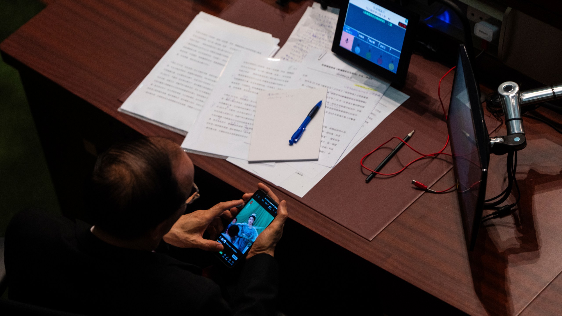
Q1. Estimate how far the blue pen at column 304, row 124 lies from the white notepad at column 285, row 124 in the physical scene. Answer in a sentence.
A1. A string stretched from the white notepad at column 285, row 124 to the blue pen at column 304, row 124 would measure 0.04 m.

Q2. Estimate how far the smartphone at column 246, row 228 lies from the point at column 555, row 32 in the physical scene. Answer in a sentence.
A2. A string stretched from the point at column 555, row 32 to the smartphone at column 246, row 228 would measure 0.70 m.

Q3. Estimate how far the point at column 84, row 25 lies from the point at column 538, row 23 in the physical scene. Answer in a sentence.
A3. A string stretched from the point at column 538, row 23 to the point at column 84, row 25 would measure 0.98 m.

Q4. So how far away from us is the white notepad in this picture? Answer in a sentence.
A4. From the viewpoint of this photo, the white notepad is 1.43 m away.

Q5. How far from the camera would you say the smartphone is? Answer in a sentence.
A5. The z-distance from the camera to the smartphone is 1.35 m.

